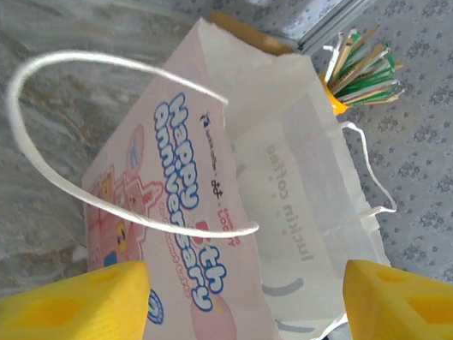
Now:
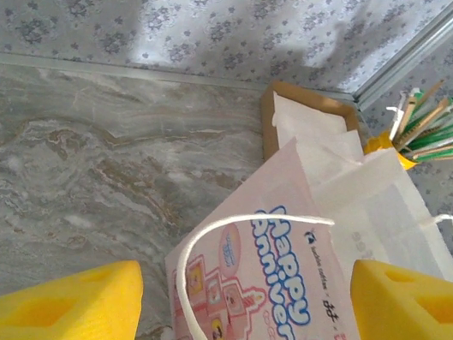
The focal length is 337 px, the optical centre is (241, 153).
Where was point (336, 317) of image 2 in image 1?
[220, 193]
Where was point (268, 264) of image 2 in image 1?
[167, 156]
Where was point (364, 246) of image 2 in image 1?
[277, 158]
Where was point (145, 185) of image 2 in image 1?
[62, 103]
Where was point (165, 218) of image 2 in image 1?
[84, 139]
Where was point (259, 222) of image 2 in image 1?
[161, 114]
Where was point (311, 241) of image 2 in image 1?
[206, 124]
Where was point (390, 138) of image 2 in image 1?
[326, 80]
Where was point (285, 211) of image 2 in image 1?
[184, 98]
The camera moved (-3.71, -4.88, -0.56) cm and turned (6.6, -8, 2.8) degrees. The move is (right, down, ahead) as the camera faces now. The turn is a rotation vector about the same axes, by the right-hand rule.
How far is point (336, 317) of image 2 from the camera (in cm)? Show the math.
Same point in image 1: (220, 193)
Lens distortion: small
Corrected for the turn = (220, 193) rotated by (-6.6, 8, -2.8) degrees = (270, 233)
Disparity in y = 233 - 317 = -84 px
Pixels from centre = 233 - 153 = 80 px
Depth = (focal length * move down - pixels from centre * move ahead) / disparity = (337 * (-4.88) - 80 * (-0.56)) / (-84) = (-1644.56 - (-44.8)) / (-84) = -1599.76 / (-84) = 19.0 cm
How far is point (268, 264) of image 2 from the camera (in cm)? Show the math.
Same point in image 1: (167, 156)
Lens distortion: small
Corrected for the turn = (167, 156) rotated by (-6.6, 8, -2.8) degrees = (216, 197)
Disparity in y = 197 - 264 = -67 px
Pixels from centre = 197 - 153 = 44 px
Depth = (focal length * move down - pixels from centre * move ahead) / disparity = (337 * (-4.88) - 44 * (-0.56)) / (-67) = (-1644.56 - (-24.64)) / (-67) = -1619.92 / (-67) = 24.2 cm
